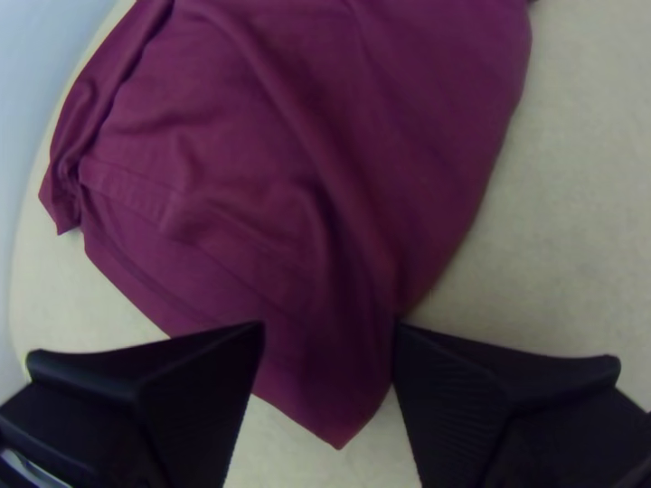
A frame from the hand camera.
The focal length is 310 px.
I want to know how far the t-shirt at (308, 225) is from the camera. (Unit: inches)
4.5 in
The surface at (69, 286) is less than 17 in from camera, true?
yes
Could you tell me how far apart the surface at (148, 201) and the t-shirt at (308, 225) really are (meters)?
0.093 m
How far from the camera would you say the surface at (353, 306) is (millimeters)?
108 mm
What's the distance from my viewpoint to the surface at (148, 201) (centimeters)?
14.5 cm
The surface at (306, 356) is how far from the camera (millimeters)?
114 mm
